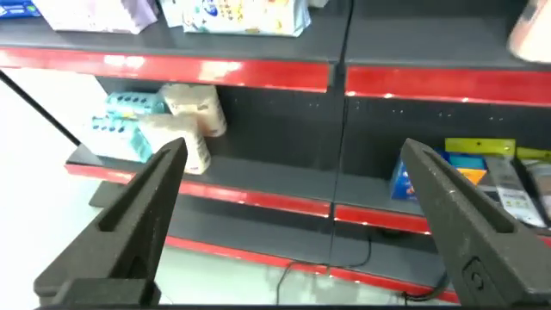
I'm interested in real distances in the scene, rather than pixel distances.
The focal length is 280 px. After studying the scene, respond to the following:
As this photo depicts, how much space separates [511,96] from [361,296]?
0.898 m

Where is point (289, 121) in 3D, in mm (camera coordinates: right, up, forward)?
(46, 129, 916)

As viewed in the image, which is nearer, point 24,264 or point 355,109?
point 355,109

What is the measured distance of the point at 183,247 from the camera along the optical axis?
118.9 centimetres

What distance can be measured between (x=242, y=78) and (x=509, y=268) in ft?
1.366

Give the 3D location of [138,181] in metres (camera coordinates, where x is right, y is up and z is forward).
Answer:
(-0.048, -0.007, 0.096)

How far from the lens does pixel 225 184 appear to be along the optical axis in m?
0.790

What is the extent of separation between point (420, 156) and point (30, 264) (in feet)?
6.730

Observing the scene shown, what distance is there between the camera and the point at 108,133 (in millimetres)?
860

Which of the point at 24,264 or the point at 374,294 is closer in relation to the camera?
the point at 374,294

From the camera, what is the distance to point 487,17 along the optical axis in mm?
415

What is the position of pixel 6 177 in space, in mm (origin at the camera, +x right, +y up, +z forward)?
(-1645, -99, 1682)

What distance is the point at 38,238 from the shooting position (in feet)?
5.206

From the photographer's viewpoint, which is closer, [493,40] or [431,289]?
[493,40]

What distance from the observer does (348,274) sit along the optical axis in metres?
1.013

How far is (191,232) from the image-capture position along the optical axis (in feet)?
3.824

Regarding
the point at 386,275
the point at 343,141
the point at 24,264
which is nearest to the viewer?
the point at 343,141

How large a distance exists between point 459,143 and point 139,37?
2.636 feet

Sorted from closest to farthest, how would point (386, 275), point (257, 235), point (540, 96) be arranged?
point (540, 96)
point (386, 275)
point (257, 235)

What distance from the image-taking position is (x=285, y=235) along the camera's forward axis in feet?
3.596

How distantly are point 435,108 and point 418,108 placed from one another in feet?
0.134

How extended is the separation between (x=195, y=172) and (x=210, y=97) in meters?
0.223

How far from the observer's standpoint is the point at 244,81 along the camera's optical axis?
0.438 m
